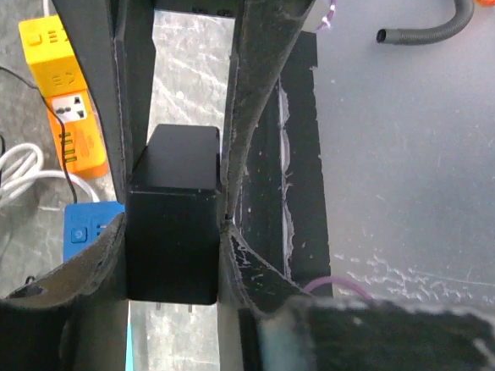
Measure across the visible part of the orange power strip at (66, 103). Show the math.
Actual span ≈ 17.8 cm
Opposite edges: (39, 19), (90, 177)
Span in the image = √((90 − 39)² + (177 − 19)²) = 166 px
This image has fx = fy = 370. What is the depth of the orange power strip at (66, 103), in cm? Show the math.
Depth = focal length × actual span ÷ span in the image = 370 × 17.8 ÷ 166 = 39.7 cm
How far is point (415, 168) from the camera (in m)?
0.49
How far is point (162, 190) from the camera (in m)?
0.11
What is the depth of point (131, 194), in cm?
11.1
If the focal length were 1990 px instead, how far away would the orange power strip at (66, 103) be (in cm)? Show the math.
Depth = focal length × actual span ÷ span in the image = 1990 × 17.8 ÷ 166 = 213.4 cm
